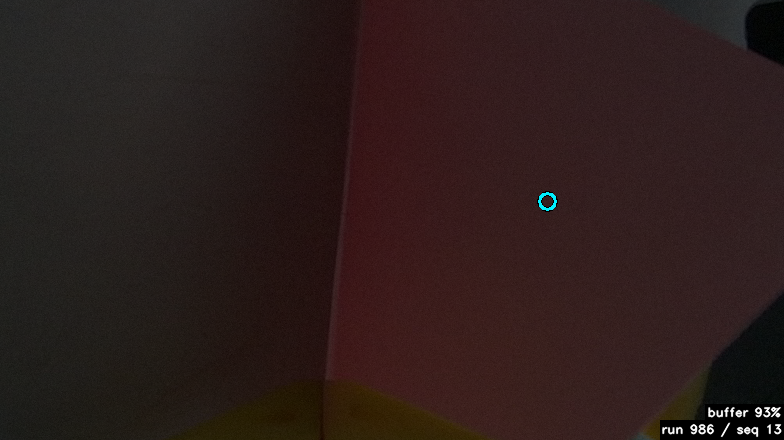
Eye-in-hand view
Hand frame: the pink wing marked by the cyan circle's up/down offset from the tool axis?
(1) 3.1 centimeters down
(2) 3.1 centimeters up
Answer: (2) 3.1 centimeters up
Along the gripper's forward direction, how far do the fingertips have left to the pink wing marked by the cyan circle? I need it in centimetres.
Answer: 1.1 centimeters
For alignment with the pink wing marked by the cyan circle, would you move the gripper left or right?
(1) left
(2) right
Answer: (2) right
